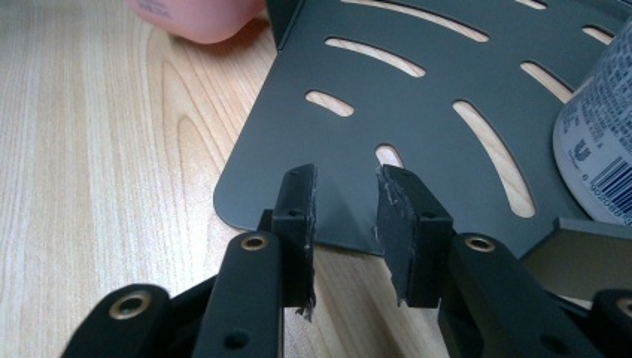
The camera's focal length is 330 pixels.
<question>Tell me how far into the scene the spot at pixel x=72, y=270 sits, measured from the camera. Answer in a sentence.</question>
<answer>The camera is 11.8 centimetres from the spot at pixel x=72, y=270.</answer>
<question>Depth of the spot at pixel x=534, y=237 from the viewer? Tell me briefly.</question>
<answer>10.3 centimetres, roughly.</answer>
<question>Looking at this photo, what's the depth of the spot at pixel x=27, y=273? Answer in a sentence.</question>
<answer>The camera is 12.0 centimetres from the spot at pixel x=27, y=273.</answer>
